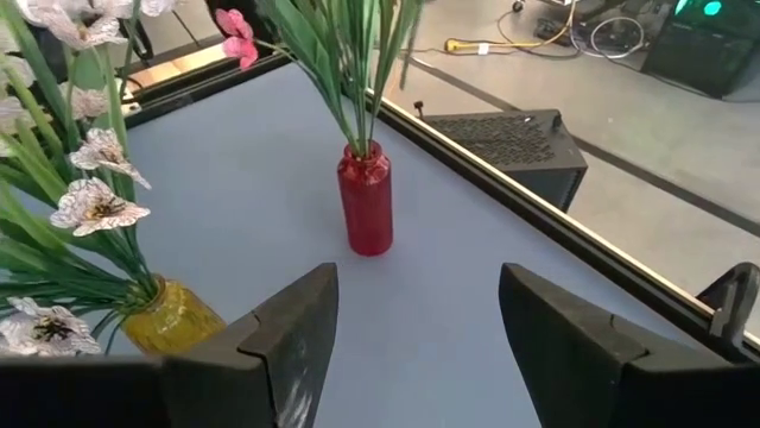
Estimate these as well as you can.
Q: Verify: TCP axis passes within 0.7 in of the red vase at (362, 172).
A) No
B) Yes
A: A)
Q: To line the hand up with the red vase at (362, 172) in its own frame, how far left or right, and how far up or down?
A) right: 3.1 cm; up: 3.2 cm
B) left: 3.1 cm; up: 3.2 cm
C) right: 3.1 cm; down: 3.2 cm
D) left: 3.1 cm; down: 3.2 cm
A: D)
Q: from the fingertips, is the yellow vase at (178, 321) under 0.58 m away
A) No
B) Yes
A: B)
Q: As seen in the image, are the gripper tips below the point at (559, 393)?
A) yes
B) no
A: B)
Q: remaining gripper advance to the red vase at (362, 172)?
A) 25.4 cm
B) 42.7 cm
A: A)
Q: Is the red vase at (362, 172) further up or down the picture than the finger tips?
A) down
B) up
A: B)
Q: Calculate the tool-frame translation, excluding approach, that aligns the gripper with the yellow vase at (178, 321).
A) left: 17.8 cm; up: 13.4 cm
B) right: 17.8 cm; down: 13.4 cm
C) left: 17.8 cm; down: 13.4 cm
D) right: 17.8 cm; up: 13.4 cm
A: C)
